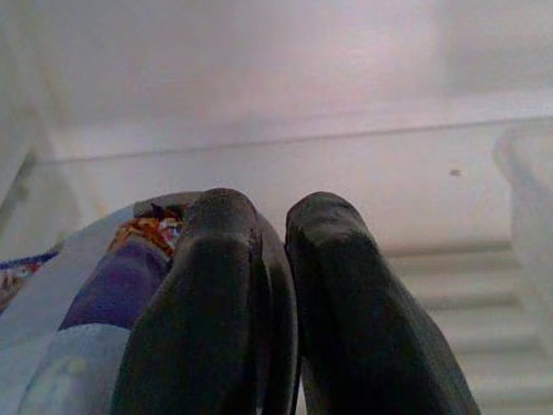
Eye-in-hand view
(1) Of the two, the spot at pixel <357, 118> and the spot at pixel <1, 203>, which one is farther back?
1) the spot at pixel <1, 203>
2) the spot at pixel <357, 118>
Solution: 2) the spot at pixel <357, 118>
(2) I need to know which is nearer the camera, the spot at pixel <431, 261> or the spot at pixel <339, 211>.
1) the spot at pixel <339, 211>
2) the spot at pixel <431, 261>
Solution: 1) the spot at pixel <339, 211>
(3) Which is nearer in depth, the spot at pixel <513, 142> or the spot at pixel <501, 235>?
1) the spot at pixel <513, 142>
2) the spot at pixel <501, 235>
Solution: 1) the spot at pixel <513, 142>
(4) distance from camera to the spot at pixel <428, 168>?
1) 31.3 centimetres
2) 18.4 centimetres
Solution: 1) 31.3 centimetres
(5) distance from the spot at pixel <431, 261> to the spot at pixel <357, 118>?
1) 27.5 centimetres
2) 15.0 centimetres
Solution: 2) 15.0 centimetres
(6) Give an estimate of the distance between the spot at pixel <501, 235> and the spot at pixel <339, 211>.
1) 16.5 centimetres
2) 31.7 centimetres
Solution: 2) 31.7 centimetres
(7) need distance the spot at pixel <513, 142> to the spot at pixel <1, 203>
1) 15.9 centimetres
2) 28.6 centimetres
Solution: 2) 28.6 centimetres
